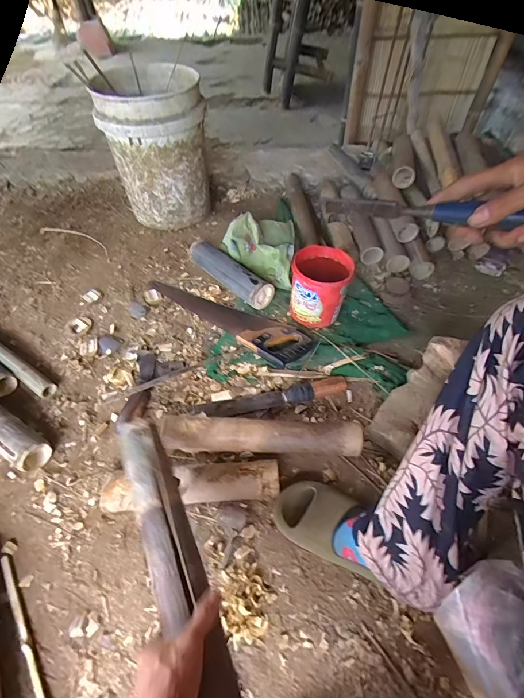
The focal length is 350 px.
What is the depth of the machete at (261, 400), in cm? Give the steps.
Opposite edges: (194, 413), (345, 379)
Actual size ~ 33.6 cm
Apparent size = sqrt((345 - 194)**2 + (413 - 379)**2) = 155 px
Depth = focal length * actual size / apparent size = 350 * 33.6 / 155 = 75.9 cm
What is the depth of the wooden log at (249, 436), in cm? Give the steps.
Opposite edges: (159, 433), (363, 438)
Actual size ~ 40.4 cm
Apparent size = sqrt((363 - 159)**2 + (438 - 433)**2) = 204 px
Depth = focal length * actual size / apparent size = 350 * 40.4 / 204 = 69.3 cm
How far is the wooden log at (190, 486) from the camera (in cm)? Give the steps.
Opposite edges: (100, 493), (278, 478)
Actual size ~ 33.2 cm
Apparent size = sqrt((278 - 100)**2 + (493 - 478)**2) = 179 px
Depth = focal length * actual size / apparent size = 350 * 33.2 / 179 = 64.9 cm
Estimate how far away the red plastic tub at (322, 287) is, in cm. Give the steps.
Opposite edges: (322, 245), (322, 329)
Actual size ~ 20.9 cm
Apparent size = 329 - 245 = 84 px
Depth = focal length * actual size / apparent size = 350 * 20.9 / 84 = 87.1 cm
